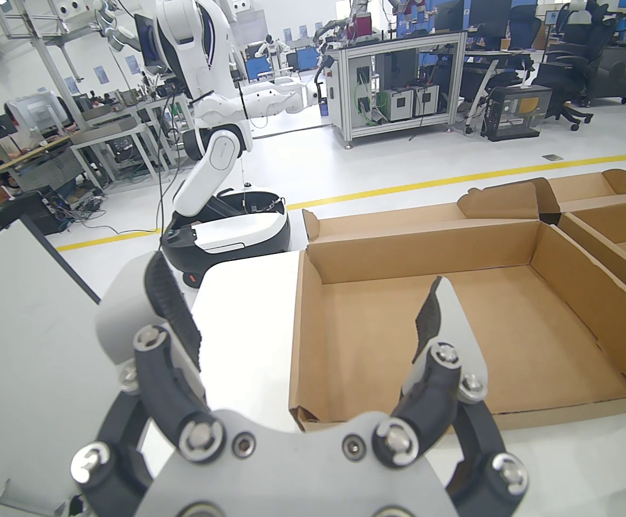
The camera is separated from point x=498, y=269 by 37 cm.
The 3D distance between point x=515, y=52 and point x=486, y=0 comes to 56 cm.
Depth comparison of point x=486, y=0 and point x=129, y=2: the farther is point x=129, y=2.
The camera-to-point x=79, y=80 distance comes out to 350 cm.
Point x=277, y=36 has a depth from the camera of 420 cm.
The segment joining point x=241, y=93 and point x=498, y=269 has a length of 104 cm.
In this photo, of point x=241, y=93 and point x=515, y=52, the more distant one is point x=515, y=52.
